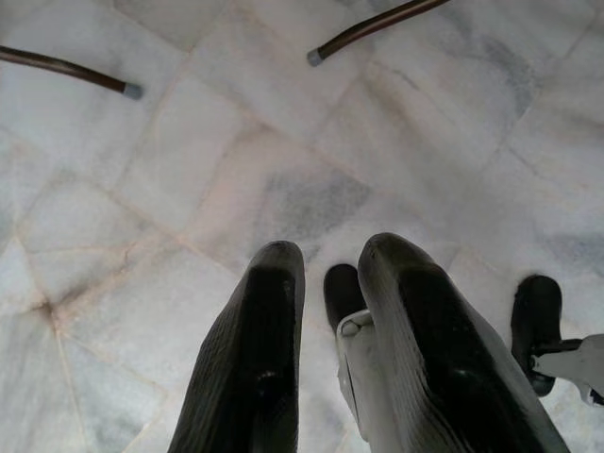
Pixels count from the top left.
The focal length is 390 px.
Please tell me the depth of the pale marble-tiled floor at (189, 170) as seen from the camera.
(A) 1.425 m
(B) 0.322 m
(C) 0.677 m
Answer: (C)
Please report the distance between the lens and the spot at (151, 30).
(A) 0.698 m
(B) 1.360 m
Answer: (A)
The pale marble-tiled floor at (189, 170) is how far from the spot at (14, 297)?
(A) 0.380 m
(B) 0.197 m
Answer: (A)
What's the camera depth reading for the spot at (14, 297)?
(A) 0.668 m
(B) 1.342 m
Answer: (A)
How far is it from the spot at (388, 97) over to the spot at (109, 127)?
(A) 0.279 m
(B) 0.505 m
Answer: (B)
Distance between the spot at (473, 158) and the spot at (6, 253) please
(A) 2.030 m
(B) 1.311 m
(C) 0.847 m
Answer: (C)
